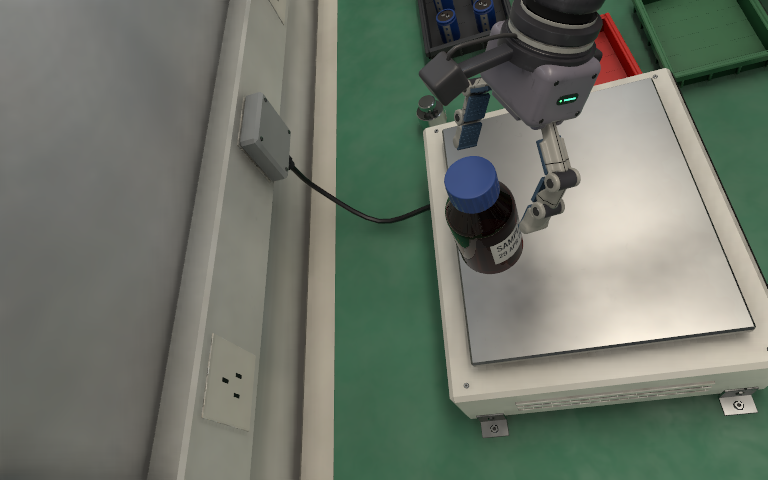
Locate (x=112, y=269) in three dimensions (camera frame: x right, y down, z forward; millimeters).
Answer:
(-237, 26, 453)

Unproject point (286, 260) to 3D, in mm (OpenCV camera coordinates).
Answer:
(-147, 31, 784)

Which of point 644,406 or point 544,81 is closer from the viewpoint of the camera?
point 544,81

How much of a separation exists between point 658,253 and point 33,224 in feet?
1.828

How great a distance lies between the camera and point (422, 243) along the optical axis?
775 mm

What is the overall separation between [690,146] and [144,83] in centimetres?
60.3

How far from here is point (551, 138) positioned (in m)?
0.397

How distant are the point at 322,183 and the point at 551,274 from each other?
0.469 metres

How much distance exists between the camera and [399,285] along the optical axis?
75.4 cm

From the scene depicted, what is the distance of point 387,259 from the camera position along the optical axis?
78.1 cm

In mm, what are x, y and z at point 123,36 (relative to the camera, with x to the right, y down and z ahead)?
(-264, -206, 525)

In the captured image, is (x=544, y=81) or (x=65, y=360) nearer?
(x=544, y=81)

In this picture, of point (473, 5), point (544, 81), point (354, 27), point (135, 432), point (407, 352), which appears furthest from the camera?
point (354, 27)

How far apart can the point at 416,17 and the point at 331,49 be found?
0.183 m

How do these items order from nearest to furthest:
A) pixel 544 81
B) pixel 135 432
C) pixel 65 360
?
pixel 544 81, pixel 65 360, pixel 135 432

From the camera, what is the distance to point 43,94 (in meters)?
0.418

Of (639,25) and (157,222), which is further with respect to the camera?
(639,25)

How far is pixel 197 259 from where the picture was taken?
53.6cm

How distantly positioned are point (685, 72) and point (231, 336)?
2.308 ft

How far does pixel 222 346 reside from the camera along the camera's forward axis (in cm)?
51.5

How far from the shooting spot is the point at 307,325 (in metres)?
0.774

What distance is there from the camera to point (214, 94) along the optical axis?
2.163 ft

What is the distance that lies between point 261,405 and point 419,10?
750 mm
